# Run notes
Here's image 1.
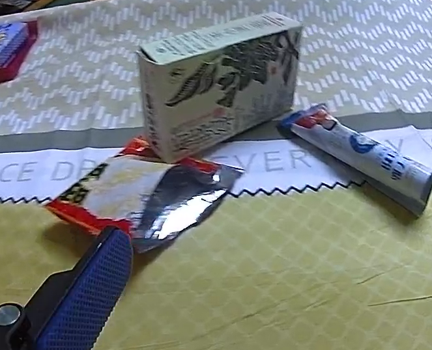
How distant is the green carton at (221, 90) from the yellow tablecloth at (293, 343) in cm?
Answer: 15.5
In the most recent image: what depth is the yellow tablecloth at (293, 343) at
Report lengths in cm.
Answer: 17.7
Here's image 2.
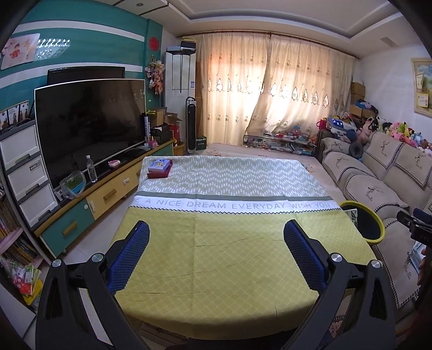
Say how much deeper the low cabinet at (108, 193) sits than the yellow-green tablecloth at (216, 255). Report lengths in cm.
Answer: 96.0
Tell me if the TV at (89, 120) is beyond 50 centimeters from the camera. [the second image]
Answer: Yes
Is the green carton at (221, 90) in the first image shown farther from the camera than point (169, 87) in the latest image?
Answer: No
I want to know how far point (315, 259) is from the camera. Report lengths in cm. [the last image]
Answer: 6.4
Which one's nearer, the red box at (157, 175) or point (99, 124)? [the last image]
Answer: red box at (157, 175)
